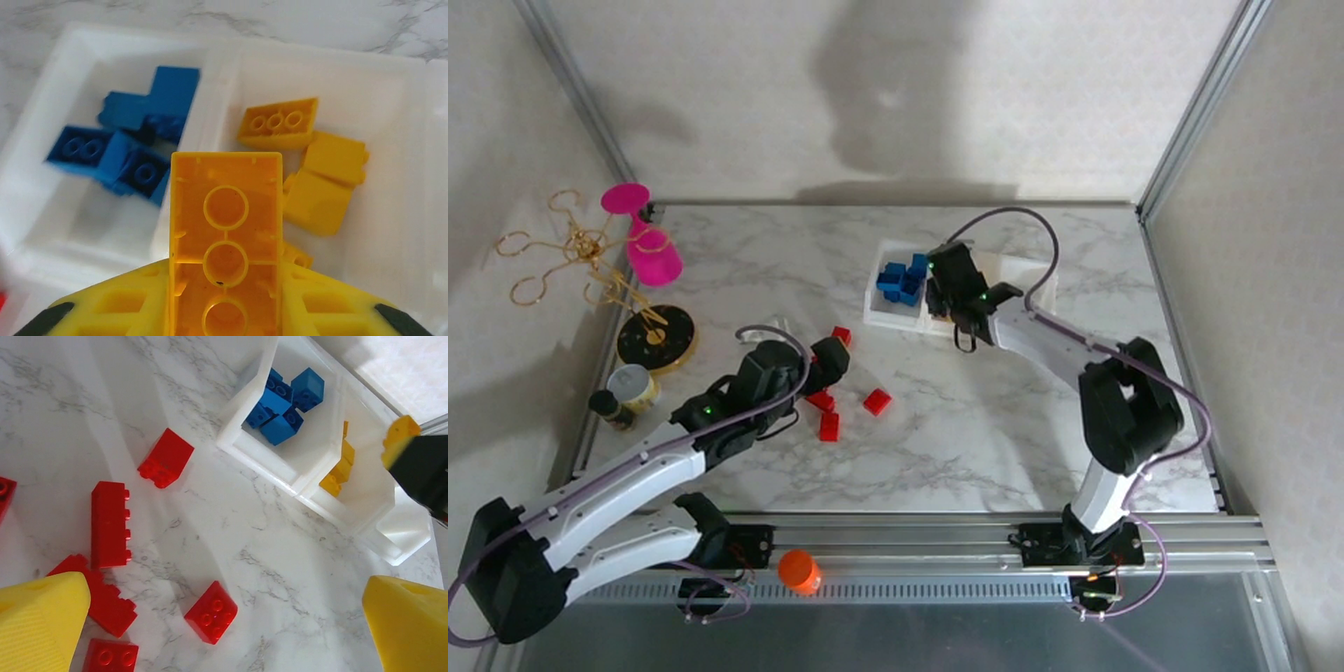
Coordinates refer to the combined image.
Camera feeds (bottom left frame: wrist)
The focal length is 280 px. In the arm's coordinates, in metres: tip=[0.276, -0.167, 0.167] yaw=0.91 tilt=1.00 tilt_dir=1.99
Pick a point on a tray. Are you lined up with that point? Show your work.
Tray: pixel (302, 480)
Where the gripper would land if it went straight down: (119, 589)
Error right in the image ≈ 0.186 m
Error up in the image ≈ 0.124 m
Image right, in the arm's axes = (cos(yaw), sin(yaw)) = (cos(0.91), sin(0.91)) = (0.614, 0.790)
Image up, in the arm's axes = (-sin(yaw), cos(yaw)) = (-0.790, 0.614)
Move = error right × image right + error up × image up = 0.186 × (0.614, 0.790) + 0.124 × (-0.790, 0.614) = (0.016, 0.223) m
New position = tip + move = (0.276, -0.167) + (0.016, 0.223) = (0.292, 0.056) m
Distance to move = √(0.016² + 0.223²) = 0.224 m
Lined up (within 0.02 m)? 0.224 ≥ 0.02, so no
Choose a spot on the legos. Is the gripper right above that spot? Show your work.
Legos: pixel (109, 524)
Where the gripper would land if it went straight down: (119, 589)
Error right in the image ≈ -0.013 m
Error up in the image ≈ 0.046 m
Image right, in the arm's axes = (cos(yaw), sin(yaw)) = (cos(0.91), sin(0.91)) = (0.614, 0.790)
Image up, in the arm's axes = (-sin(yaw), cos(yaw)) = (-0.790, 0.614)
Move = error right × image right + error up × image up = -0.013 × (0.614, 0.790) + 0.046 × (-0.790, 0.614) = (-0.044, 0.018) m
New position = tip + move = (0.276, -0.167) + (-0.044, 0.018) = (0.232, -0.149) m
Distance to move = √((-0.044)² + 0.018²) = 0.048 m
Lined up (within 0.02 m)? 0.048 ≥ 0.02, so no
